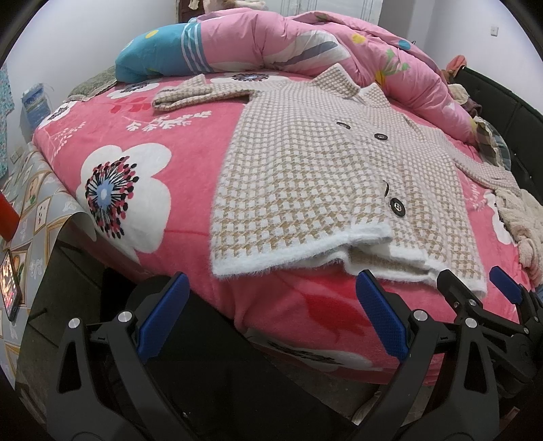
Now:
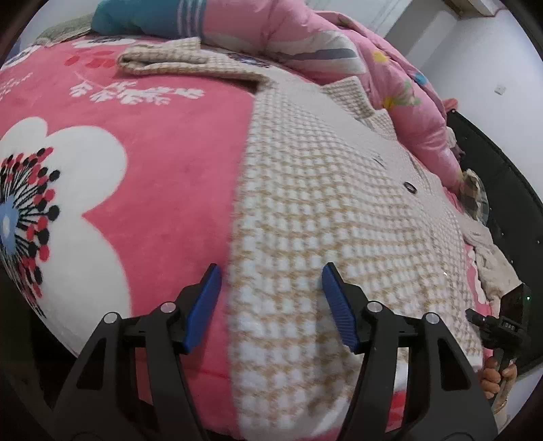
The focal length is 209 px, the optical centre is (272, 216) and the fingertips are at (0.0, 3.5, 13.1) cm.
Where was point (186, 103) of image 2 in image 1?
[200, 121]
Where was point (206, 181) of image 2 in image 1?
[210, 155]
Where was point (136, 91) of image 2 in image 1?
[170, 120]
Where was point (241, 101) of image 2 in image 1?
[234, 111]
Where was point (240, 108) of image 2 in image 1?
[233, 116]
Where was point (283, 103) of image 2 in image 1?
[263, 105]
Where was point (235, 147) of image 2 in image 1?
[227, 138]
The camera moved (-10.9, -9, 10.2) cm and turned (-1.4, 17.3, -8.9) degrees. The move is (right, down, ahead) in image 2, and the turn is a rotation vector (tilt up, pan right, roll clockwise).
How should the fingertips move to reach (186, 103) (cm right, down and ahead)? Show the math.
Same point in image 1: (200, 121)
Lens distortion: significant, but it mostly cancels in the depth
Corrected for the turn = (200, 121) rotated by (1.4, -17.3, 8.9) degrees = (137, 82)
Parallax in x = 137 - 186 = -49 px
Pixels from centre = 137 - 272 = -135 px
Depth = (focal length · move right - pixels from centre · move ahead) / parallax = (209 · (-10.9) - (-135) · 10.2) / (-49) = (-2278.1 - (-1377)) / (-49) = -901.1 / (-49) = 18.4 cm
Right of the camera ≈ -9.2 cm
Down from the camera ≈ -11.9 cm
Offset = (right, down, depth) - fingertips = (-9.2, -11.9, 18.4) - (0.0, 3.5, 13.1) = (-9.2, -15.4, 5.3) cm
Would closing now pinch that exact spot? no
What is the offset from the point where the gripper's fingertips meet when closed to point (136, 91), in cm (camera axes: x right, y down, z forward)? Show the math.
Same point in image 1: (170, 120)
Lens distortion: too large to triangulate
Depth ≈ 17.1 cm
Right of the camera ≈ -15.8 cm
Down from the camera ≈ -14.5 cm
Offset = (right, down, depth) - fingertips = (-15.8, -14.5, 17.1) - (0.0, 3.5, 13.1) = (-15.8, -18.0, 4.0) cm
Would closing now pinch that exact spot? no
